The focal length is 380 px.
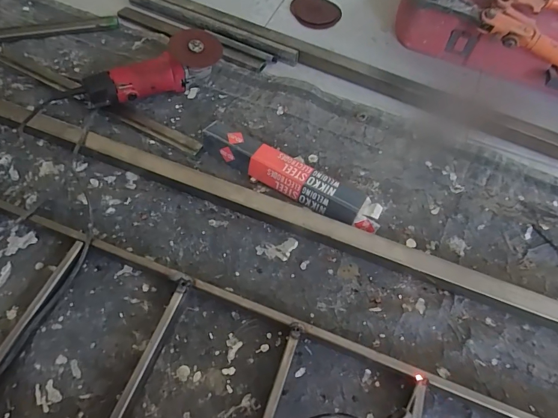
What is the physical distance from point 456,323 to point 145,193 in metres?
0.541

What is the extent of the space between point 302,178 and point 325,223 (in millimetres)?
90

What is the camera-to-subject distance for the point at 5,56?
0.802 m

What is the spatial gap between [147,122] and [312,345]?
0.499 m

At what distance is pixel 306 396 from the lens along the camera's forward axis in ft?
1.682

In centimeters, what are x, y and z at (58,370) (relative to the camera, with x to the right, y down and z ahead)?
(-29.5, 21.7, 50.5)

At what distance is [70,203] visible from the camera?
24.49 inches

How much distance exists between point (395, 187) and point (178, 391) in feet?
1.586

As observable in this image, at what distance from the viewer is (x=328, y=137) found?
740 mm

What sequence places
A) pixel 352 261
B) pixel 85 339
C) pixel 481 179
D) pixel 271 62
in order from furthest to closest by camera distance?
pixel 271 62, pixel 481 179, pixel 352 261, pixel 85 339

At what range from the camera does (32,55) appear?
0.822 meters

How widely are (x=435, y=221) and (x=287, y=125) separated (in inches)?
12.89

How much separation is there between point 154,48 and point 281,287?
610 millimetres

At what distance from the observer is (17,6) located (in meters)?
0.887

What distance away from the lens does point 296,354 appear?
0.539 m

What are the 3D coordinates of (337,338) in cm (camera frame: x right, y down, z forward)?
(7.9, 17.7, 51.6)

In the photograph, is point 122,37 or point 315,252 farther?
point 122,37

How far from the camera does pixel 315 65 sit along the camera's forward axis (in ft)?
2.727

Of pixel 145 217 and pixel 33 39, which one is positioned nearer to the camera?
pixel 145 217

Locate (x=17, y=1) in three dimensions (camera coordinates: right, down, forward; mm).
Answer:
(-620, -492, 893)

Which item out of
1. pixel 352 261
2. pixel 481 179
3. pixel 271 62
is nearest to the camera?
pixel 352 261

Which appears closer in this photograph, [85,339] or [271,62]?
[85,339]

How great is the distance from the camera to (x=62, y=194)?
0.625 meters
